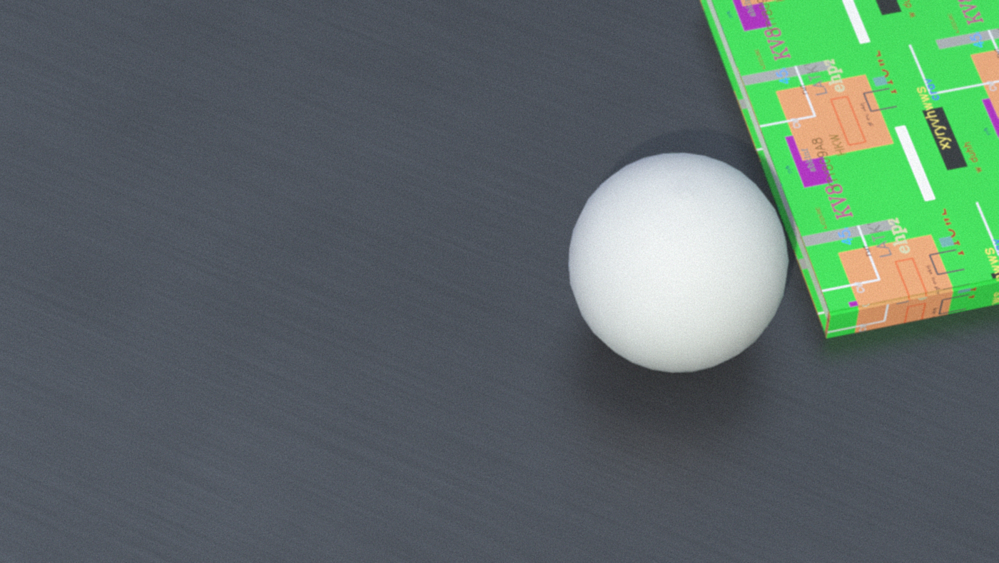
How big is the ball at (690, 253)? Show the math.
True size ≈ 6.5 cm
Edge pixels: (591, 328), (765, 197)
Apparent size = √((765 − 591)² + (328 − 197)²) = 218 px
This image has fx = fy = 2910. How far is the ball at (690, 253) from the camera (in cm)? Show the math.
Depth = focal length × true size / apparent size = 2910 × 6.5 / 218 = 86.8 cm
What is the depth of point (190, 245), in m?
0.931
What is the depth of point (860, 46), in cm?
96.4
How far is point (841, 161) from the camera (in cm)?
93.6
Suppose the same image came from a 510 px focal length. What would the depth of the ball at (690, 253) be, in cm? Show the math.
Depth = focal length × true size / apparent size = 510 × 6.5 / 218 = 15.2 cm
